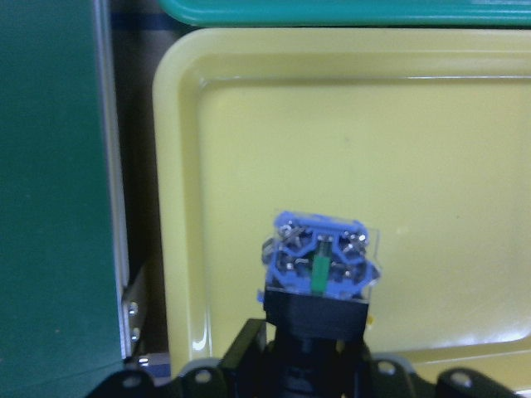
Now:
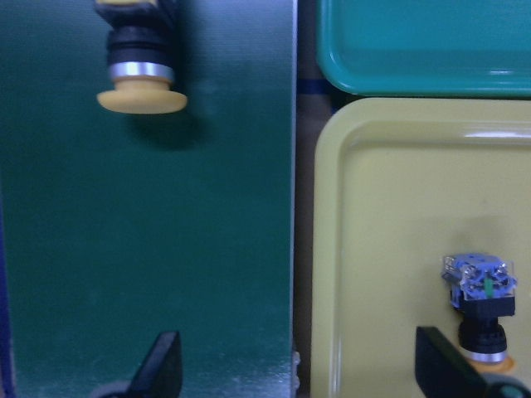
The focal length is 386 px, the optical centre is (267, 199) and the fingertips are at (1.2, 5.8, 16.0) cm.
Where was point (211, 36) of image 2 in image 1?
out of view
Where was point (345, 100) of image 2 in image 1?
[184, 32]
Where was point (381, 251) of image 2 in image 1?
[240, 198]
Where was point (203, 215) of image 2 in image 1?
out of view
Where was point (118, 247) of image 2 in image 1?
out of view
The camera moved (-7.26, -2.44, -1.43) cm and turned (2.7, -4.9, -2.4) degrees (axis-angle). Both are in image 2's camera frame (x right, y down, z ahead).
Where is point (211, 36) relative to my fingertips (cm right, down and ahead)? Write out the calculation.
Same point in image 1: out of view, so can't triangulate
Estimated depth ≈ 18.6 cm
Right of the camera = (x - centre x) × depth / focal length = (211 - 267) × 18.6 / 386 = -2.7 cm
Down from the camera = (y - centre y) × depth / focal length = (36 - 199) × 18.6 / 386 = -7.9 cm
From the fingertips = (right, down, depth) - fingertips = (-2.7, -7.9, 18.6) - (1.2, 5.8, 16.0) = (-3.9, -13.7, 2.6) cm
Between the fingers? no
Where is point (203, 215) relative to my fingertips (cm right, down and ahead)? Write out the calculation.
Same point in image 1: out of view, so can't triangulate
Estimated depth ≈ 19.6 cm
Right of the camera = (x - centre x) × depth / focal length = (203 - 267) × 19.6 / 386 = -3.2 cm
Down from the camera = (y - centre y) × depth / focal length = (215 - 199) × 19.6 / 386 = 0.8 cm
From the fingertips = (right, down, depth) - fingertips = (-3.2, 0.8, 19.6) - (1.2, 5.8, 16.0) = (-4.4, -5.0, 3.6) cm
Between the fingers? no
